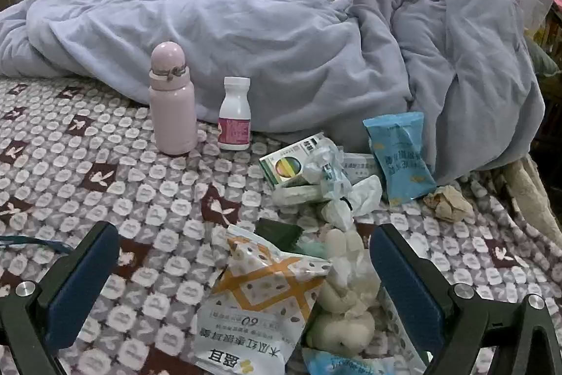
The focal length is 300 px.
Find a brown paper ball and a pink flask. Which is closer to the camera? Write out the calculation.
Brown paper ball: pixel (448, 201), depth: about 31.6 cm
Pink flask: pixel (171, 98), depth: about 40.0 cm
Comparison: 31.6 < 40.0
Closer: brown paper ball
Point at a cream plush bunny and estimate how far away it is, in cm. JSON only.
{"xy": [344, 295], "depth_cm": 21.5}
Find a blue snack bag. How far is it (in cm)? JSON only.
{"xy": [398, 152], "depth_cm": 35.1}
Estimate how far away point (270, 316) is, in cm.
20.6
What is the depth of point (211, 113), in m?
0.52
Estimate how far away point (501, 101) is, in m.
0.31
